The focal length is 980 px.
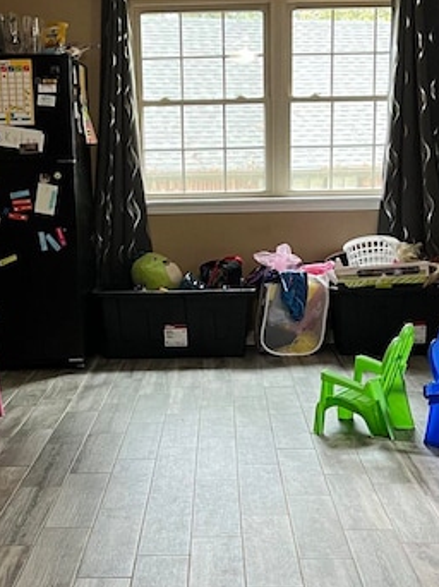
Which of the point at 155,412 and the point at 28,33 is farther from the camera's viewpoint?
the point at 28,33

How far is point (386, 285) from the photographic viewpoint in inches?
236

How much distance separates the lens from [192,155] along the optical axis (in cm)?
664

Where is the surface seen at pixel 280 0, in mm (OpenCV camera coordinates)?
(391, -1894, 6509)

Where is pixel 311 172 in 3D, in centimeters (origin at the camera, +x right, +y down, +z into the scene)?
(61, -80, 666)

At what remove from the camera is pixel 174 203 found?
21.6ft

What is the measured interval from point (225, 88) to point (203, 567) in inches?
166

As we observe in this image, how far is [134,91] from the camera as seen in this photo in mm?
6447

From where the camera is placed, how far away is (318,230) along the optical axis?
261 inches

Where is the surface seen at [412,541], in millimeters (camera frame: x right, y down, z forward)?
(622, 801, 3156)

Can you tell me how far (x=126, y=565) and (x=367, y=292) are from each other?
336 cm

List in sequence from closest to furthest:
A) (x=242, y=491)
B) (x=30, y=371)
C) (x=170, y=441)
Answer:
1. (x=242, y=491)
2. (x=170, y=441)
3. (x=30, y=371)

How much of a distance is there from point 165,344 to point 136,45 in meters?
1.99

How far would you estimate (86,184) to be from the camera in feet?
20.4

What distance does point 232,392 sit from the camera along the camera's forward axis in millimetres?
5259

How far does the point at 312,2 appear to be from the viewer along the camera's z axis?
6.51m

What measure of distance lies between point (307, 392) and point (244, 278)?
130 cm

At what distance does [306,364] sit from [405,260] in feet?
3.07

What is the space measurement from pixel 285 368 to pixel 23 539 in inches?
112

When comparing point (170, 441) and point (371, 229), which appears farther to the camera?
point (371, 229)

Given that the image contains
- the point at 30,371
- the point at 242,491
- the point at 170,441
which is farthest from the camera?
the point at 30,371

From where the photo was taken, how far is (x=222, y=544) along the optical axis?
10.3 ft
